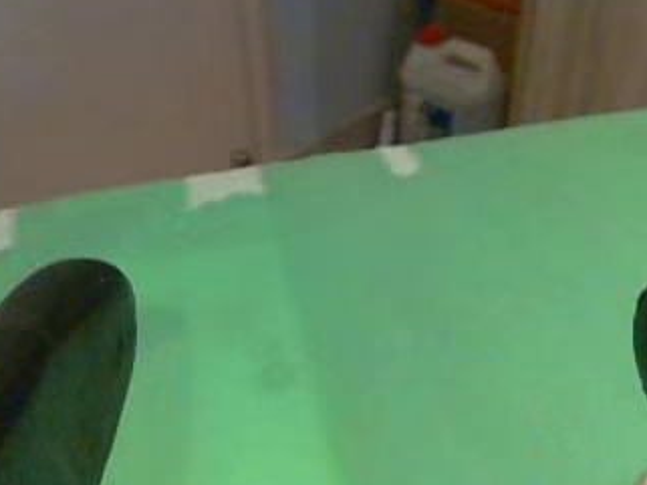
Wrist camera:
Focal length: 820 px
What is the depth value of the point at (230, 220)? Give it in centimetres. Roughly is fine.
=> 46 centimetres
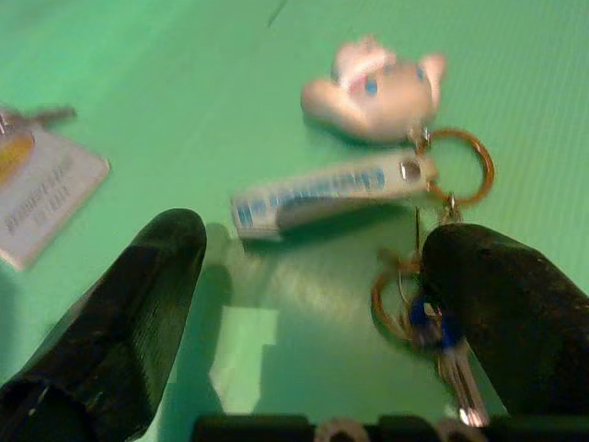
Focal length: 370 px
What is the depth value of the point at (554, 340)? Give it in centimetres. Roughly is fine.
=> 6 centimetres
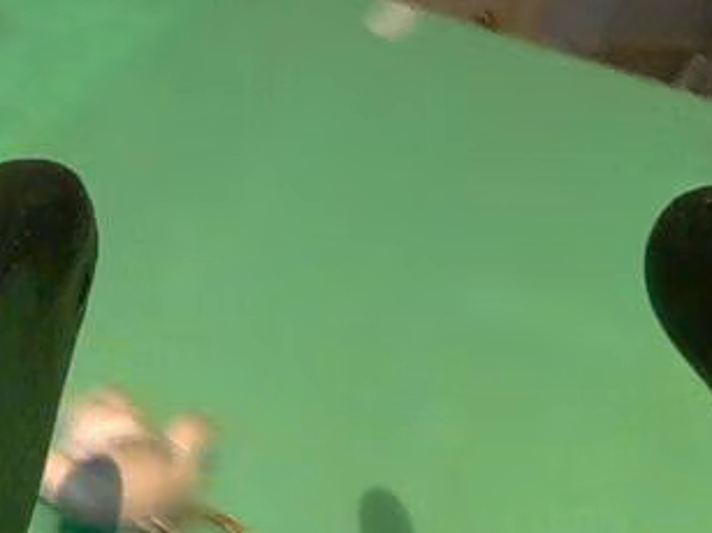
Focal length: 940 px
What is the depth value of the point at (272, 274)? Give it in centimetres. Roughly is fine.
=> 33 centimetres
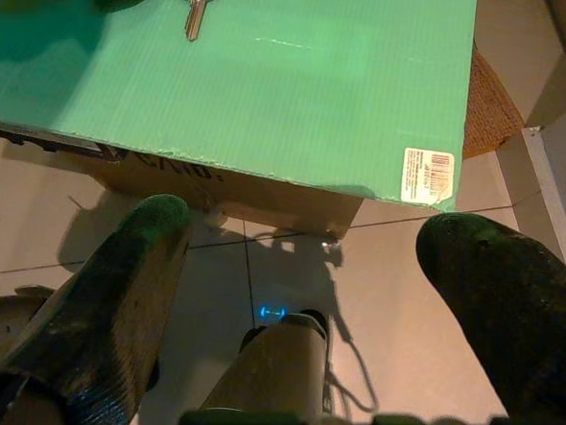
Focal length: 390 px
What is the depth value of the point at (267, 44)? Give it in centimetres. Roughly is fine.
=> 22 centimetres
